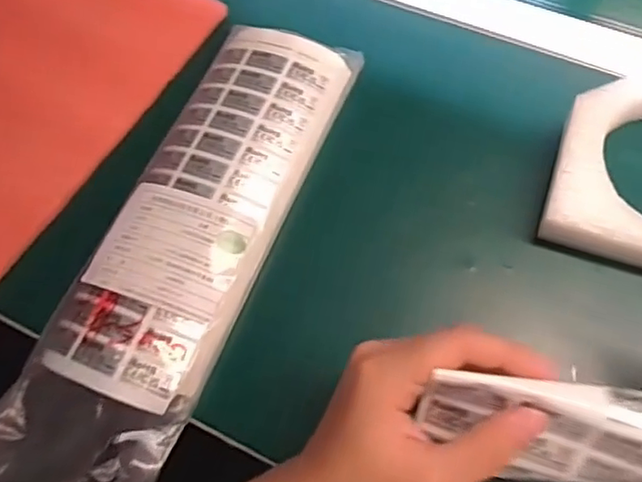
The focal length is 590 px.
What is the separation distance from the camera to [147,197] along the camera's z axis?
0.41m

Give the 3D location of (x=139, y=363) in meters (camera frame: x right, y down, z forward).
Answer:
(-0.106, 0.071, 0.377)

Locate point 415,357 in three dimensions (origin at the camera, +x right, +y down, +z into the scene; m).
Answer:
(0.040, 0.048, 0.252)

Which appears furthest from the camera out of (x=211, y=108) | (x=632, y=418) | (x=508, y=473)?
(x=211, y=108)

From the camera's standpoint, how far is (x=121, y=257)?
40.0cm

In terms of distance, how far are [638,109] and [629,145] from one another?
30 millimetres

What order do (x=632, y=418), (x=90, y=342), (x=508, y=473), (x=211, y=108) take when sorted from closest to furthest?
(x=632, y=418)
(x=508, y=473)
(x=90, y=342)
(x=211, y=108)

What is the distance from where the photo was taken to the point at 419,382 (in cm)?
25.0

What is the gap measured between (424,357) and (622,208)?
0.19m

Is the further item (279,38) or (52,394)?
(279,38)

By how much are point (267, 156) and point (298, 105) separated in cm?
4.5

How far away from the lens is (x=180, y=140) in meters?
0.43

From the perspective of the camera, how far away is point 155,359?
1.244 ft

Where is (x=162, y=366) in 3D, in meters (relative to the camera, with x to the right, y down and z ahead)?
(-0.093, 0.074, 0.379)

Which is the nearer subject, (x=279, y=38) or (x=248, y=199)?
(x=248, y=199)

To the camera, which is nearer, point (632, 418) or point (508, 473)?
point (632, 418)

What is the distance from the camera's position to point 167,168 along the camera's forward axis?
16.74 inches

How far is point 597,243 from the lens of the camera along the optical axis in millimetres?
348

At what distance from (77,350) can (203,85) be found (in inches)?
7.95

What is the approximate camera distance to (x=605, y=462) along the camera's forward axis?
249mm

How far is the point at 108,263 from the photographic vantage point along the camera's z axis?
400 mm

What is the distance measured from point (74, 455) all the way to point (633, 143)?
414mm

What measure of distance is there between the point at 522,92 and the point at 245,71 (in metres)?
0.22
